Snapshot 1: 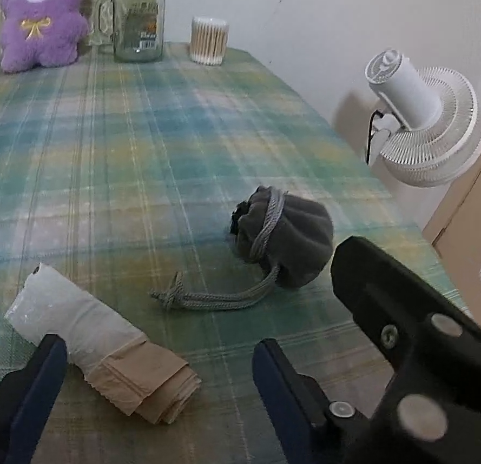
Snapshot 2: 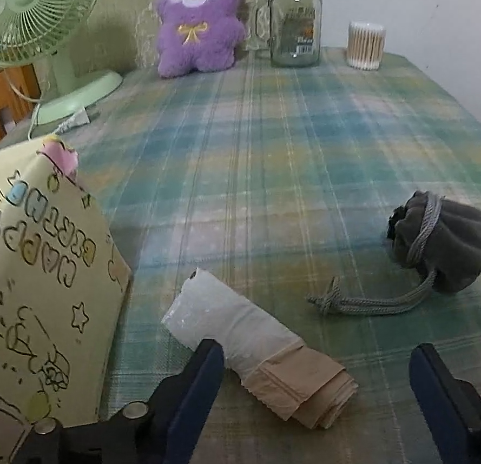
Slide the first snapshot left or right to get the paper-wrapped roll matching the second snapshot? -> right
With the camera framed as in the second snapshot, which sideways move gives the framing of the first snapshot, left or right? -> right
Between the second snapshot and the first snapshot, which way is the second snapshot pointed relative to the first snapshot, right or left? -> left
